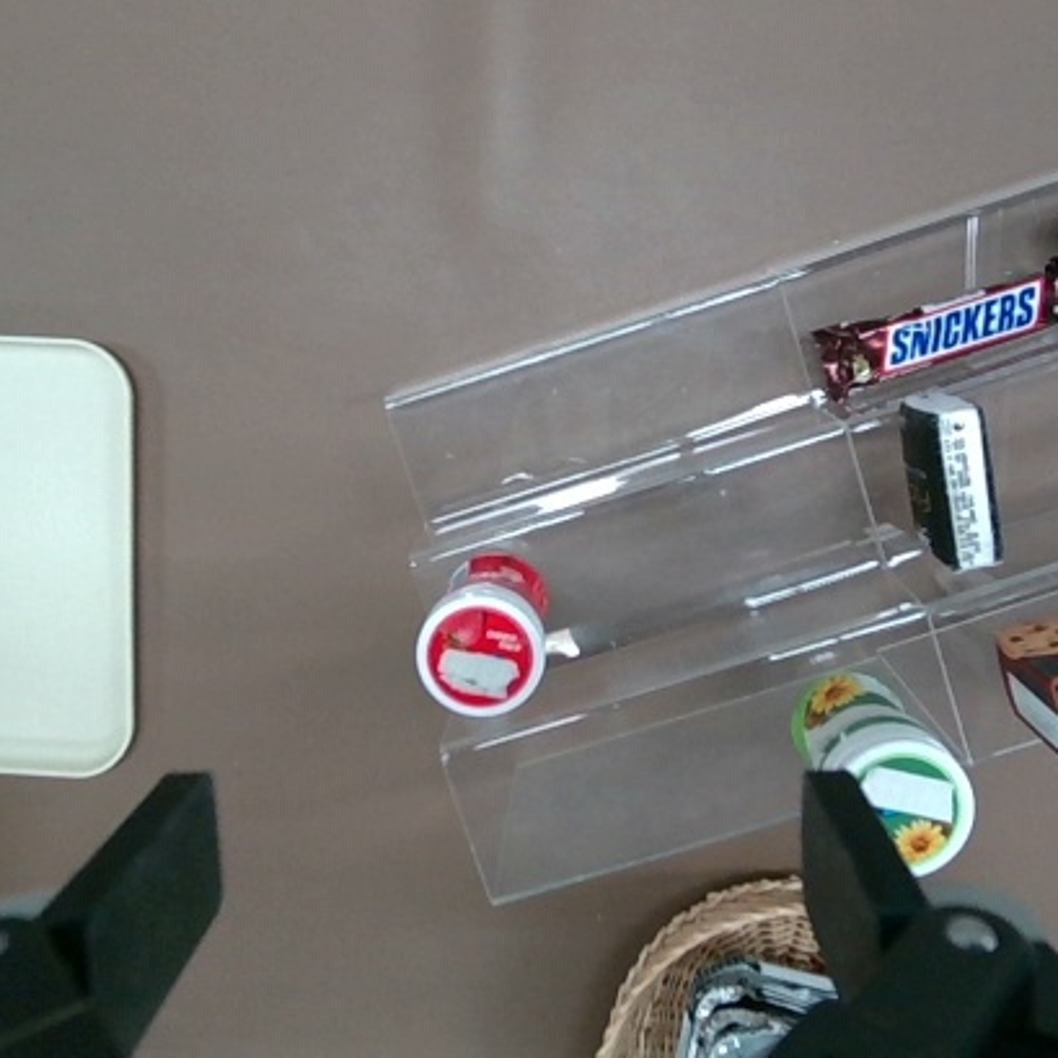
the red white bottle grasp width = 50 mm.
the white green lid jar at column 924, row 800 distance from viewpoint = 341 mm.
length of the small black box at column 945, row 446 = 79 mm.
